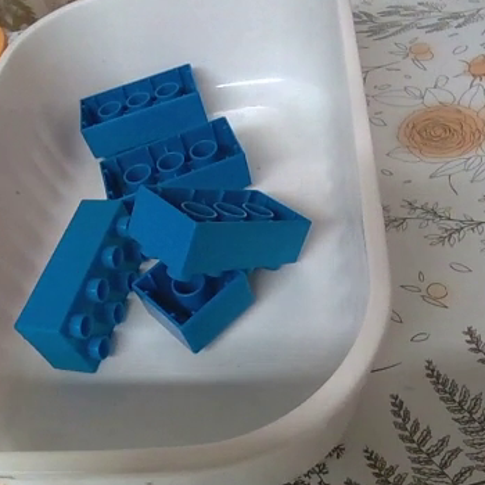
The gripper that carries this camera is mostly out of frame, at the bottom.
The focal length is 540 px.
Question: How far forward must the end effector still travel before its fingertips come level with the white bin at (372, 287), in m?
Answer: Around 0.049 meters

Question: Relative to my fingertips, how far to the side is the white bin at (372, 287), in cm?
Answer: Right: 3.2 centimeters

